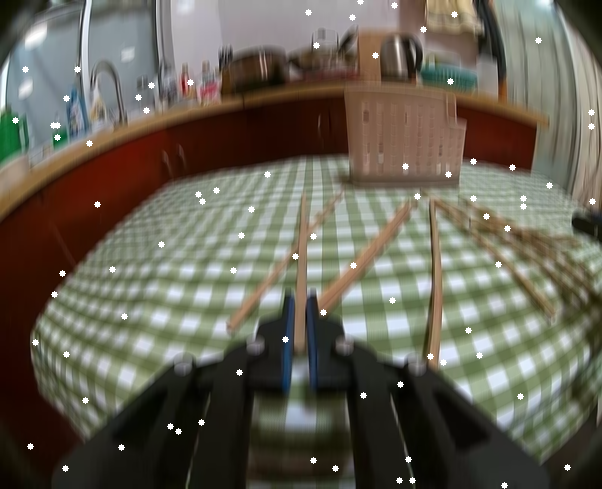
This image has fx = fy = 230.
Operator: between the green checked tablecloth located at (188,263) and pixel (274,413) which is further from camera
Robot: It's the green checked tablecloth located at (188,263).
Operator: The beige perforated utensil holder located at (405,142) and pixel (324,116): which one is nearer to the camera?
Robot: The nearer one is the beige perforated utensil holder located at (405,142).
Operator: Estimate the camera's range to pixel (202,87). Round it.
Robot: I'd say 89 cm.
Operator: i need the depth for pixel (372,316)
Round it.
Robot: I'd say 14 cm.
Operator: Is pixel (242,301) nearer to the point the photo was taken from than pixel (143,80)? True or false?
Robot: true
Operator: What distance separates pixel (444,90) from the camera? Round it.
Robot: Pixel (444,90) sits about 46 cm away.
